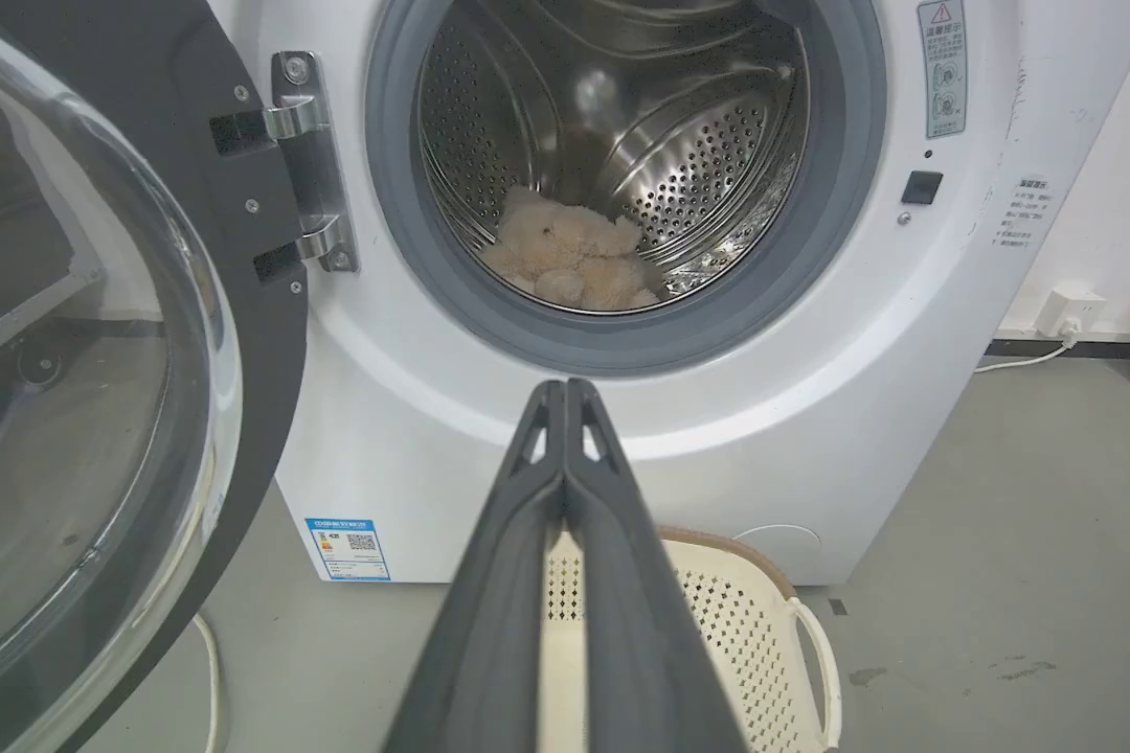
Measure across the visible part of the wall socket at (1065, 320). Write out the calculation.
Physical span ≈ 11.4 cm
Opposite edges: (1055, 338), (1084, 287)
Apparent span = √((1084 - 1055)² + (338 - 287)²) = 59 px
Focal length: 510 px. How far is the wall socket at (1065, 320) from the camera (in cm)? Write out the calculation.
Distance from the camera = focal length · physical span / apparent span = 510 · 11.4 / 59 = 98.5 cm
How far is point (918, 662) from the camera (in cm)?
55.3
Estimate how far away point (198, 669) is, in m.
0.518
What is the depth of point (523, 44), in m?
0.610
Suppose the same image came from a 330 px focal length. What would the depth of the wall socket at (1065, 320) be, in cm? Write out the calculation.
Distance from the camera = focal length · physical span / apparent span = 330 · 11.4 / 59 = 63.8 cm
